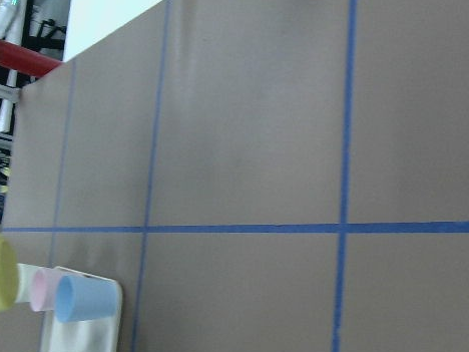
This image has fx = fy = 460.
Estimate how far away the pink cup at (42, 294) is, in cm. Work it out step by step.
Physical size ≈ 8.3 cm
Edges: (34, 311), (54, 269)
Apparent size = √((54 − 34)² + (311 − 269)²) = 47 px
Depth = focal length × physical size ÷ apparent size = 460 × 8.3 ÷ 47 = 81.2 cm
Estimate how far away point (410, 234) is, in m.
0.419
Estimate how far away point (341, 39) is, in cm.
50.4
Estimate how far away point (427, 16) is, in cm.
43.3
